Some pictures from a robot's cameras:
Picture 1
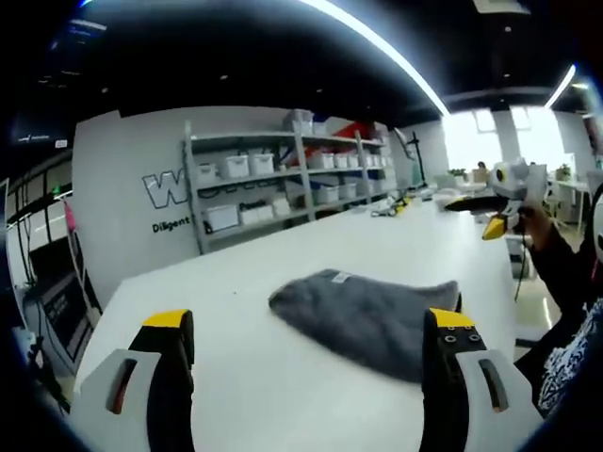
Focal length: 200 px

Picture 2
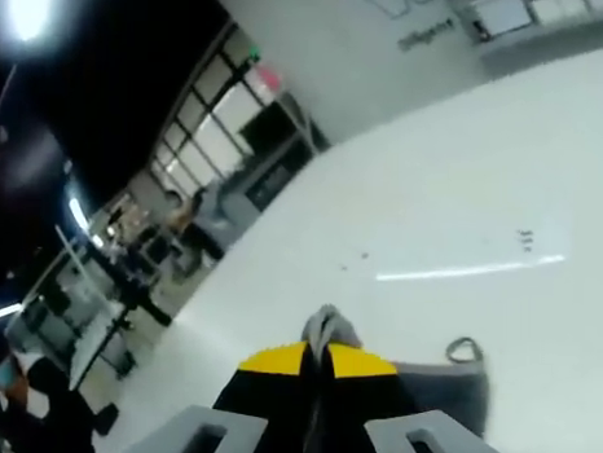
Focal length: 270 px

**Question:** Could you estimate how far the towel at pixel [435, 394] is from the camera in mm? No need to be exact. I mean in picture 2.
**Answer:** 148

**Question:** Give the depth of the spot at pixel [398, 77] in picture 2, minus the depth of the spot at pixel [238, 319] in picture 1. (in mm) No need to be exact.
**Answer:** 1658

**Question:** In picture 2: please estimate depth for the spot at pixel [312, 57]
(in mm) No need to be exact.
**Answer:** 2183

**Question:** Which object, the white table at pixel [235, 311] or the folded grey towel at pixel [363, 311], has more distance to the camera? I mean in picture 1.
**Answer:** white table

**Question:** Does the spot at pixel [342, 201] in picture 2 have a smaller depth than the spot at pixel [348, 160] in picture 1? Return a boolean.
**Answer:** true

